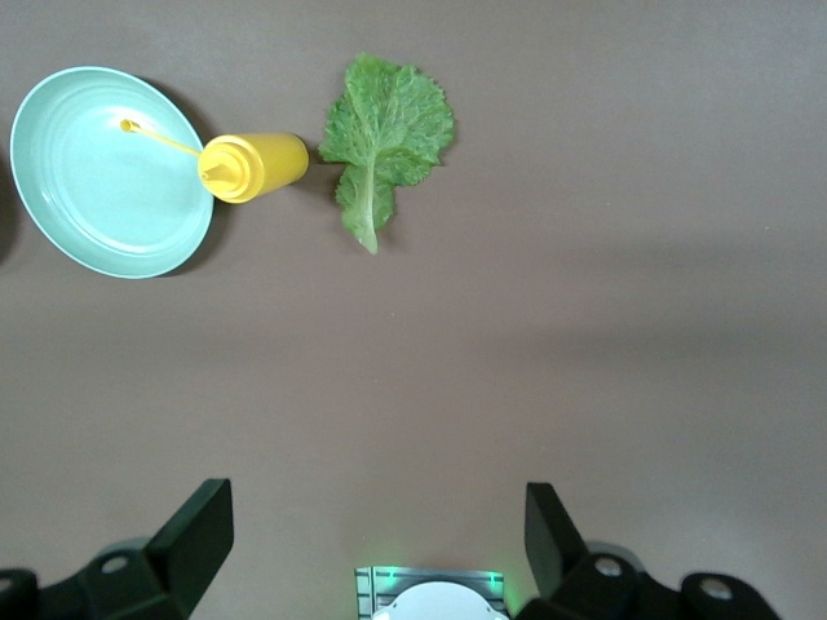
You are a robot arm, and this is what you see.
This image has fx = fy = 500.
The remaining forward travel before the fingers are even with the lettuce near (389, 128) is 0.315 metres.
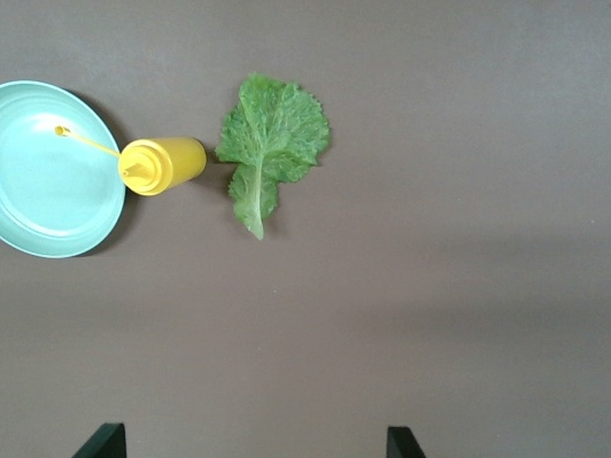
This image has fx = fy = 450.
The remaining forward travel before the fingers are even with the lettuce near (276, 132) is 0.341 metres.
